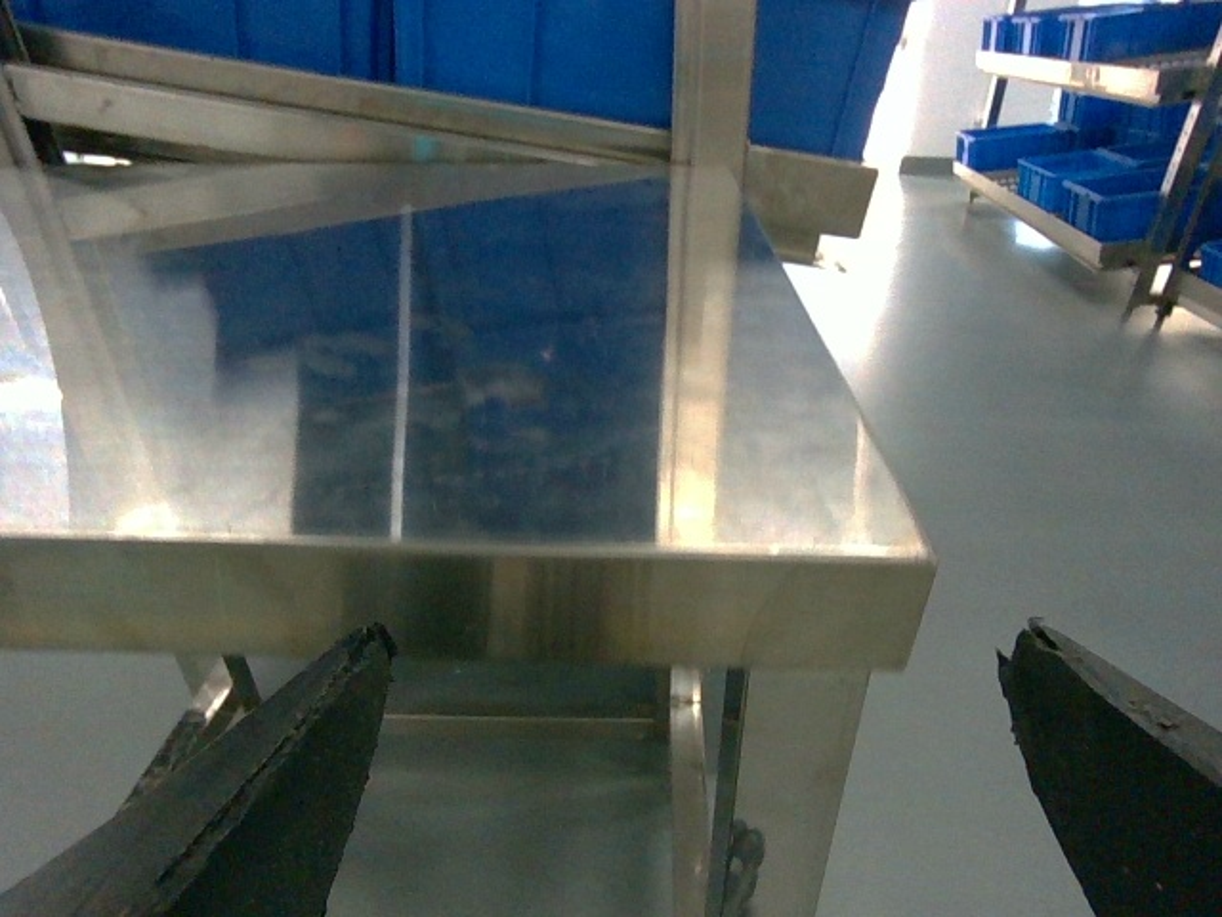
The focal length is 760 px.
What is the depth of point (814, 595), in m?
0.195
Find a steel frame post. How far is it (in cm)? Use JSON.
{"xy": [707, 115], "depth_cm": 64.6}
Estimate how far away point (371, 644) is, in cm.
9.4
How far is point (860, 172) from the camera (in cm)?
71.5
